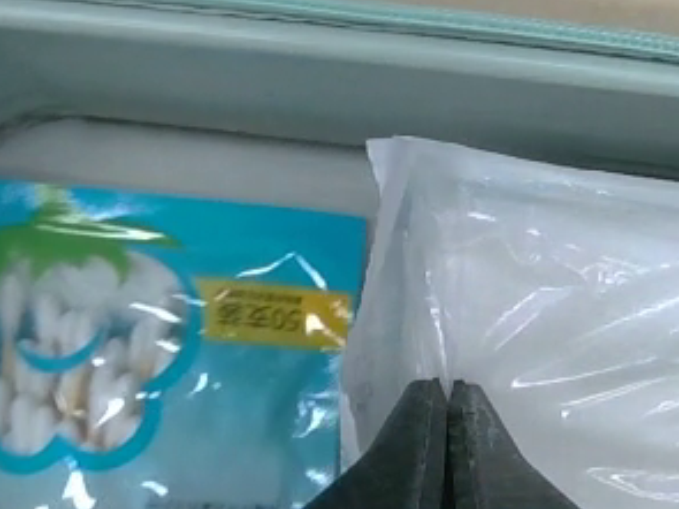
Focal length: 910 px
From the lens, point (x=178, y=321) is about 20.2 cm away.
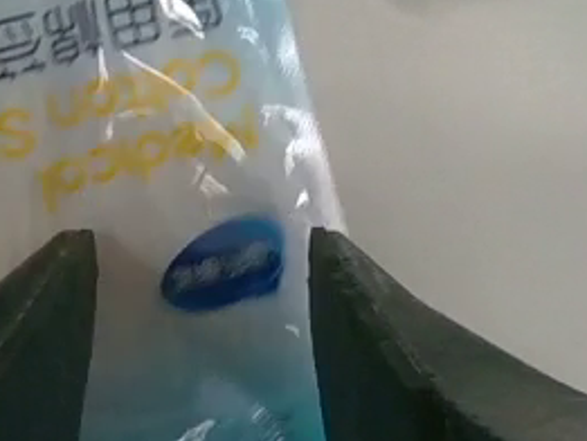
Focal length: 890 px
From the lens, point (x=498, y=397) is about 8.2 cm away.
